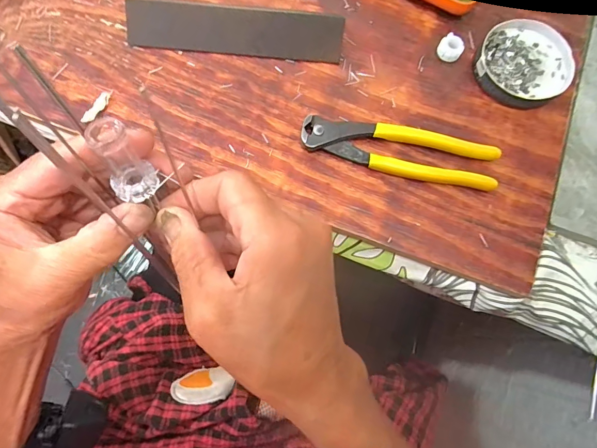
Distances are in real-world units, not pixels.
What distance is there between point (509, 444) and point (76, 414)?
59.2 cm

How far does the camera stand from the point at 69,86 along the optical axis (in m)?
0.34

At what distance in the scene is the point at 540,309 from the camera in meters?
0.33

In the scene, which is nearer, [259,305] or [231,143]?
[259,305]

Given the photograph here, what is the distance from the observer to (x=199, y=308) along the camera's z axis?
17.4 cm

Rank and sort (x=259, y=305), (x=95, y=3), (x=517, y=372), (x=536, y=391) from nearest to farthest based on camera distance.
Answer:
(x=259, y=305)
(x=95, y=3)
(x=536, y=391)
(x=517, y=372)

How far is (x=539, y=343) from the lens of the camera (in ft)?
1.97

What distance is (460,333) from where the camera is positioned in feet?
2.81

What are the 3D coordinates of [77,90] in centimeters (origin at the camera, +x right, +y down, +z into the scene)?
(-19.8, -11.9, 34.1)

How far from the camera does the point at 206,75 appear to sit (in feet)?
1.15

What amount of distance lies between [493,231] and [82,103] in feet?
1.22

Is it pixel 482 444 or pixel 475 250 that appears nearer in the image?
pixel 475 250

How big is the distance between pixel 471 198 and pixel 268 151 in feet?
0.58

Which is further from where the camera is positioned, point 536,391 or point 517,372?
point 517,372

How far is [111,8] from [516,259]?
428 mm

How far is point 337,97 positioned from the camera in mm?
349

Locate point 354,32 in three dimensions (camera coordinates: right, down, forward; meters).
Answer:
(0.052, -0.180, 0.367)

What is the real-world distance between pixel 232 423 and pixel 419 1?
16.79 inches

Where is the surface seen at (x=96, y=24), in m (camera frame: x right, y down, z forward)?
(-0.190, -0.187, 0.358)

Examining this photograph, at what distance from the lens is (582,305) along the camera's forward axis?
0.33 meters

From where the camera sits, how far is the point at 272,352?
0.567 feet

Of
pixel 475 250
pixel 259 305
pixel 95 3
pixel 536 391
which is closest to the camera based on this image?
pixel 259 305

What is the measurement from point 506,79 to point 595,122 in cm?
9.3
